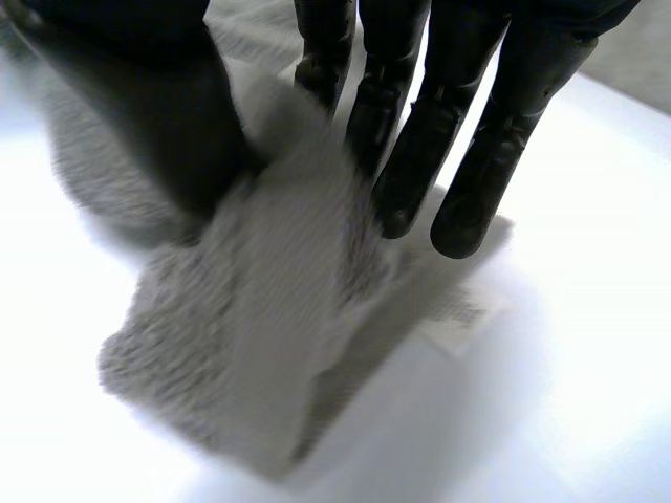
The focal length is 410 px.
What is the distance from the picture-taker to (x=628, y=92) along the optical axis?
54.2 centimetres

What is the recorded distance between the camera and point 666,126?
0.481 metres
